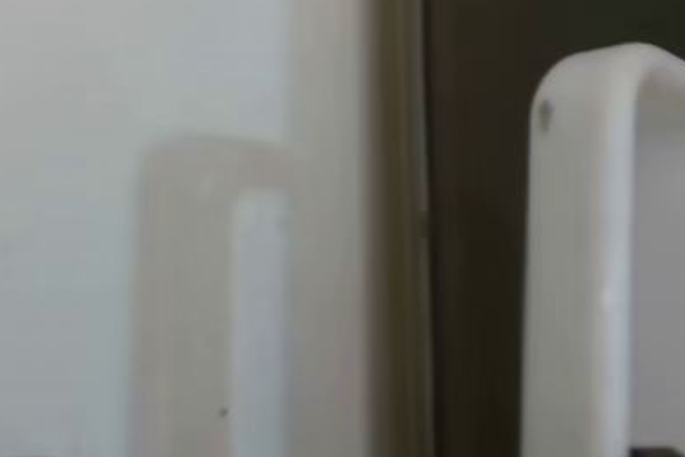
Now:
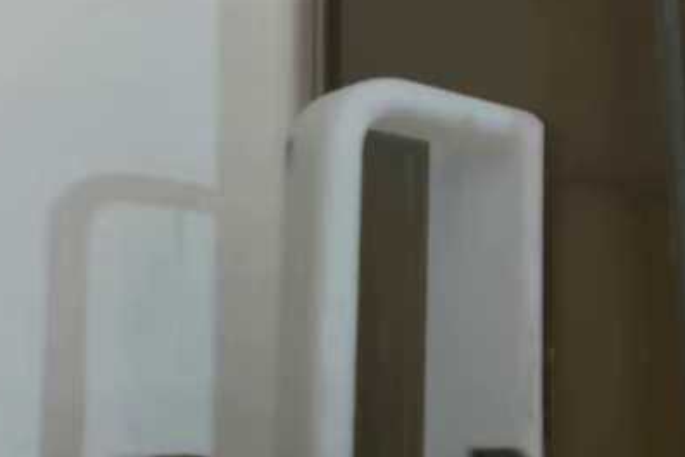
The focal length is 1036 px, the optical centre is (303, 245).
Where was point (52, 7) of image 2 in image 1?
out of view
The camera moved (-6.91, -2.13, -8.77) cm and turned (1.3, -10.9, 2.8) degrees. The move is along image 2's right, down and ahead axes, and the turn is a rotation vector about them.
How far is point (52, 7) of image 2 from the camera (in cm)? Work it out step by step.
Same point in image 1: out of view, so can't triangulate
Depth by eye: about 17.8 cm
